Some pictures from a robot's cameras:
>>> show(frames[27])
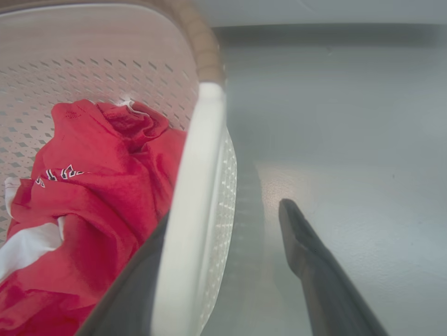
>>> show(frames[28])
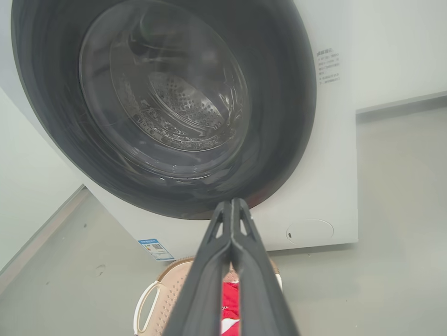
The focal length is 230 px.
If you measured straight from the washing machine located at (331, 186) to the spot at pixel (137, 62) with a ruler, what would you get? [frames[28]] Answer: 15.7 inches
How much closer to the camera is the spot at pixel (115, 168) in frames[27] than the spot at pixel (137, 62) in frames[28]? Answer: 9.4 inches
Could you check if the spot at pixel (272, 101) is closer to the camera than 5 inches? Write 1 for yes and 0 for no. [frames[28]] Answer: 0
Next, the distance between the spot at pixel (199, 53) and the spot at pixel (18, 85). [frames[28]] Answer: 11.2 inches
